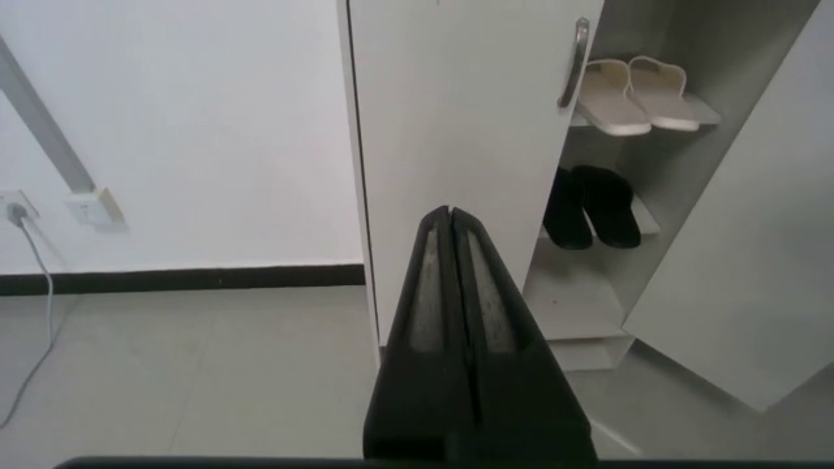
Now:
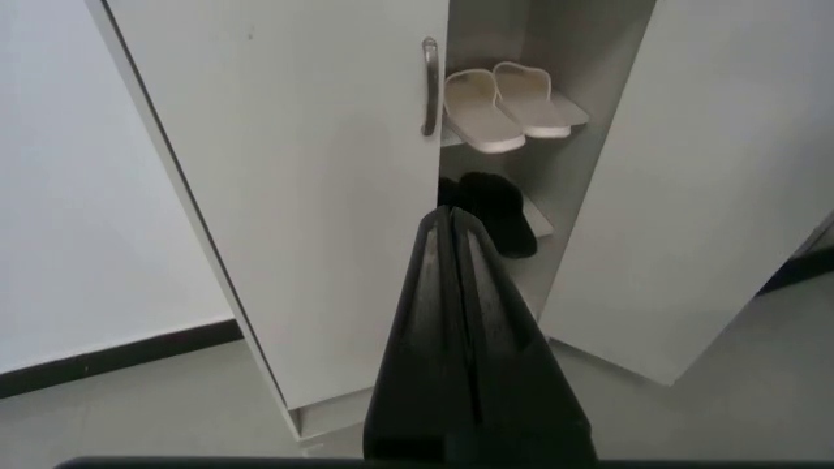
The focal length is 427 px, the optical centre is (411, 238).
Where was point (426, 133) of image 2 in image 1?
[562, 105]
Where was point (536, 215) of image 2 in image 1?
[643, 213]
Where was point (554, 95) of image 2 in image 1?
[686, 93]
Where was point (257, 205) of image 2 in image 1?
[409, 147]
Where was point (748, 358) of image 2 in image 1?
out of view
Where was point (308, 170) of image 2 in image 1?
[456, 123]
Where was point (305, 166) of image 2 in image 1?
[455, 119]
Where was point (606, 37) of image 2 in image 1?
[754, 39]
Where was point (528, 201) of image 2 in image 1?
[637, 199]
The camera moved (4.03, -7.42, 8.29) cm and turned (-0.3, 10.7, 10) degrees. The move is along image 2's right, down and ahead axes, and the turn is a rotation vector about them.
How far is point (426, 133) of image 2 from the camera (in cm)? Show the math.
Same point in image 1: (562, 105)
Lens distortion: small
Corrected for the turn = (562, 105) rotated by (0.3, -10.7, -10) degrees = (453, 92)
Disparity in y = 92 − 133 = -41 px
Pixels from centre = 92 − 238 = -146 px
Depth = (focal length × move down − pixels from centre × move ahead) / disparity = (427 × (-7.42) − (-146) × 8.29) / (-41) = (-3168.34 − (-1210.34)) / (-41) = -1958 / (-41) = 47.8 cm
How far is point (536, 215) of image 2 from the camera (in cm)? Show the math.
Same point in image 1: (643, 213)
Lens distortion: small
Corrected for the turn = (643, 213) rotated by (0.3, -10.7, -10) degrees = (541, 182)
Disparity in y = 182 − 215 = -33 px
Pixels from centre = 182 − 238 = -56 px
Depth = (focal length × move down − pixels from centre × move ahead) / disparity = (427 × (-7.42) − (-56) × 8.29) / (-33) = (-3168.34 − (-464.24)) / (-33) = -2704.1 / (-33) = 81.9 cm
